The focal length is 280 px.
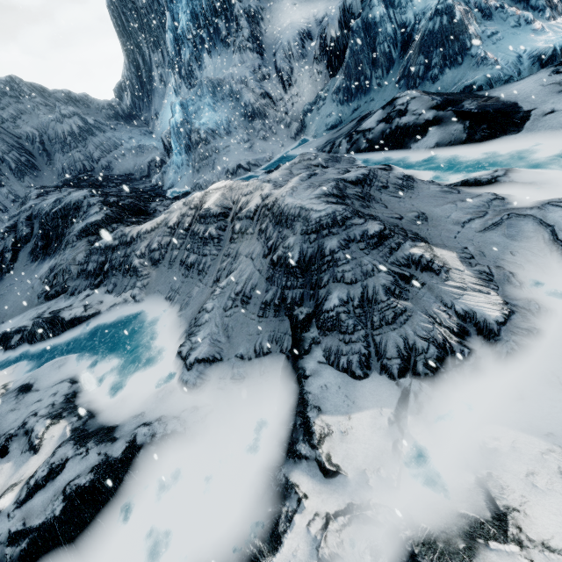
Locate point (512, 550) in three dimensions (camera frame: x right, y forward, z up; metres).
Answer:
(1.83, 2.22, -2.13)

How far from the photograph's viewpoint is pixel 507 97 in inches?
336

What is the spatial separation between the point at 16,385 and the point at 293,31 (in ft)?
74.4

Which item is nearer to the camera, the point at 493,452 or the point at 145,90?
the point at 493,452

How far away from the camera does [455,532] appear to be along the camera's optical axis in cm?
251

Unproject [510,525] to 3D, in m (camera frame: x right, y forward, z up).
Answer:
(1.93, 2.37, -2.06)

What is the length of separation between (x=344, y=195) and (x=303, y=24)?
19.4 metres

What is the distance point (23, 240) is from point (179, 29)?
20.5 meters

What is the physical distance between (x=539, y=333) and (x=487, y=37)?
47.7 feet

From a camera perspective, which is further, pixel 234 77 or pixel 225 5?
pixel 225 5

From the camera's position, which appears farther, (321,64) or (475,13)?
(321,64)

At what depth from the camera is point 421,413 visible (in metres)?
3.45

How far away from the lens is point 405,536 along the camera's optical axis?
2.68 m

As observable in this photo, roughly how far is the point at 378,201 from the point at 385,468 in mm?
4974

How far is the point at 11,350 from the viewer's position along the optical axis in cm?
883

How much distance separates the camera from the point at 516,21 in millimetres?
11828

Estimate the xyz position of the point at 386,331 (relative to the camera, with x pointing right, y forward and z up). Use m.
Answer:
(1.52, 4.04, -0.73)

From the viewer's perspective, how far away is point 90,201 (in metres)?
12.7

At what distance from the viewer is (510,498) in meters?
2.55

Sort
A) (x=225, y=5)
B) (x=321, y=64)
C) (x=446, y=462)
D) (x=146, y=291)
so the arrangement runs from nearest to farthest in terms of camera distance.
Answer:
(x=446, y=462)
(x=146, y=291)
(x=321, y=64)
(x=225, y=5)

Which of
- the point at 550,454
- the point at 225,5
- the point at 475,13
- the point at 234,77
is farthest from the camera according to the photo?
the point at 225,5

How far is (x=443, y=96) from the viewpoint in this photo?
9727 millimetres

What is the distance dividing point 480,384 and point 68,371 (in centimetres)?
849
